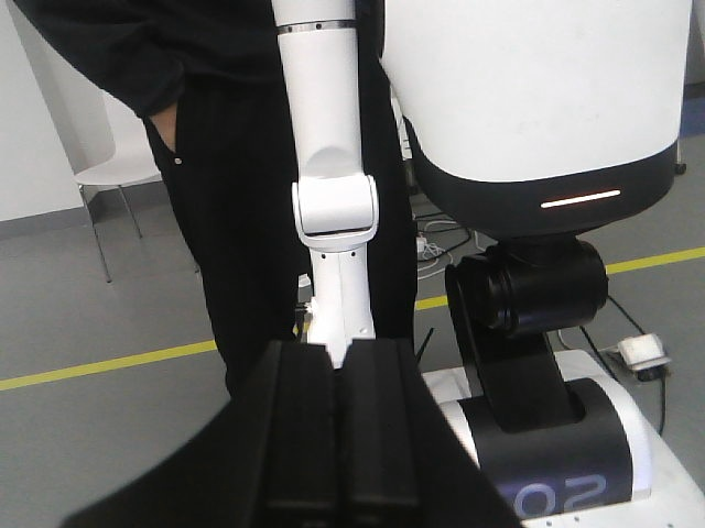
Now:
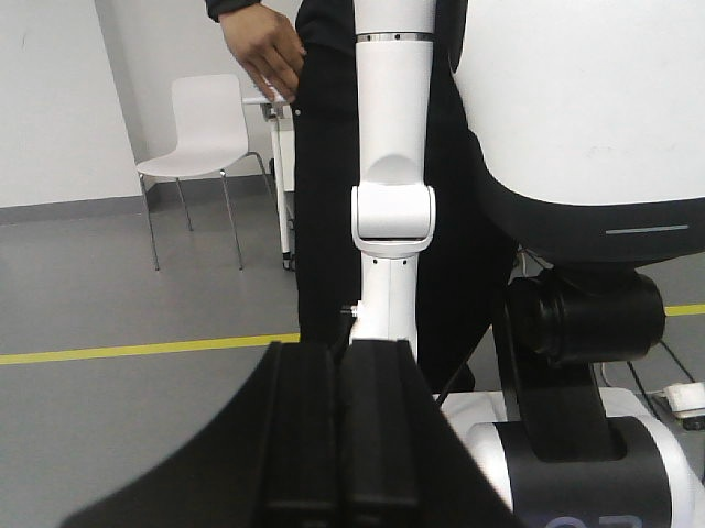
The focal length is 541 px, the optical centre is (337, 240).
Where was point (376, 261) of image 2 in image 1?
[324, 256]
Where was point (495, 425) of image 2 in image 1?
[459, 401]
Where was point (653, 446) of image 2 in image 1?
[609, 404]
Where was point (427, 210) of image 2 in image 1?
[370, 200]
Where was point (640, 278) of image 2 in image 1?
[580, 245]
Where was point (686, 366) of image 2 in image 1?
[636, 320]
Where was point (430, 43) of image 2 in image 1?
[352, 30]
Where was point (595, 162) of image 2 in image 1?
[525, 138]
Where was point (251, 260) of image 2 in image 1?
hidden
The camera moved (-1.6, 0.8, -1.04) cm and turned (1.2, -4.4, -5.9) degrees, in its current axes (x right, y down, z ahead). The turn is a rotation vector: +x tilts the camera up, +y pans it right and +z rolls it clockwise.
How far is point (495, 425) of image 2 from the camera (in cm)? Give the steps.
Same point in image 1: (459, 401)
Lens distortion: small
Corrected for the turn = (459, 401) rotated by (-1.2, 4.4, 5.9) degrees = (486, 431)
Shift in x = 486 − 495 = -9 px, too small to triangulate
Estimated depth ≈ 85.1 cm
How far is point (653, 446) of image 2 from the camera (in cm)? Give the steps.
Same point in image 1: (609, 404)
Lens distortion: small
Corrected for the turn = (609, 404) rotated by (-1.2, 4.4, 5.9) degrees = (645, 454)
Shift in x = 645 − 653 = -8 px, too small to triangulate
Estimated depth ≈ 77.2 cm
